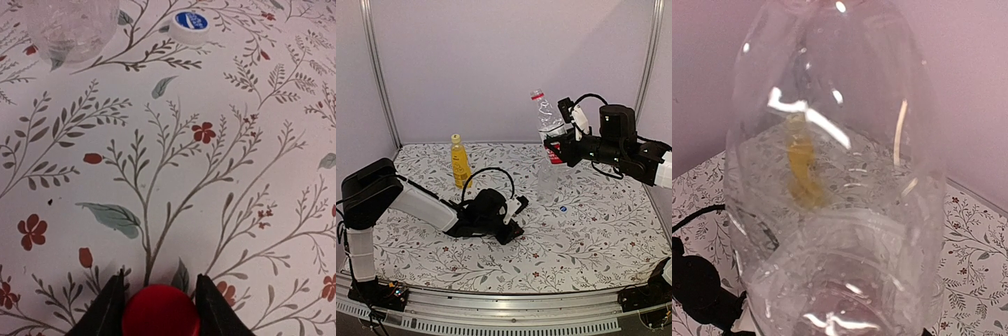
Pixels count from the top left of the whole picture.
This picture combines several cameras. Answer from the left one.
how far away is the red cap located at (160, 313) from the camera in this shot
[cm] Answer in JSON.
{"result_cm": 8.1}
